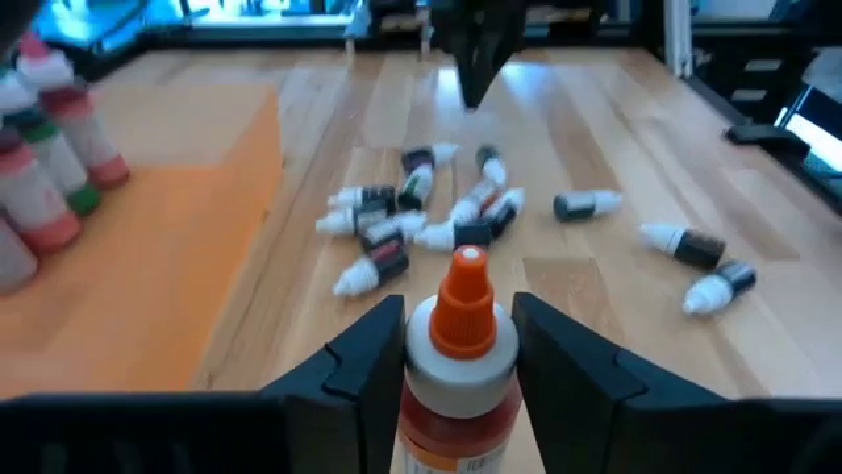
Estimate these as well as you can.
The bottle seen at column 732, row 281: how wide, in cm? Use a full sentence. Width-wise, the bottle seen at column 732, row 281 comes in at 1.7 cm.
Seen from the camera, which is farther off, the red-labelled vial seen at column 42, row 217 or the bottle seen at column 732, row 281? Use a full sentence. Of the red-labelled vial seen at column 42, row 217 and the bottle seen at column 732, row 281, the more distant from the viewpoint is the red-labelled vial.
